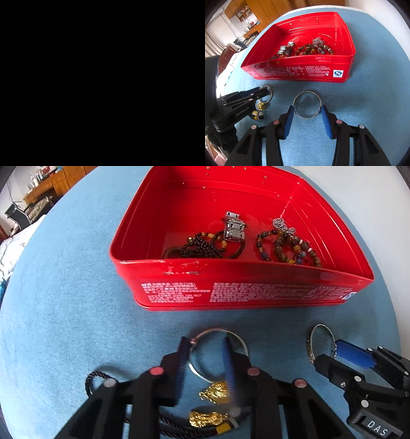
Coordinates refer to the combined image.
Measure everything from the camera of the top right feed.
the red tin seen at (295, 71) to the spot at (298, 115) dist: 0.075 m.
the spot at (296, 58) / the spot at (366, 122) distance: 0.146 m.
the spot at (366, 122) range from camera: 0.093 m.
distance the spot at (330, 152) to the spot at (369, 123): 0.081 m.
the spot at (272, 86)–the spot at (362, 113) distance: 0.193 m.
depth reading for the spot at (369, 123): 0.089 m.
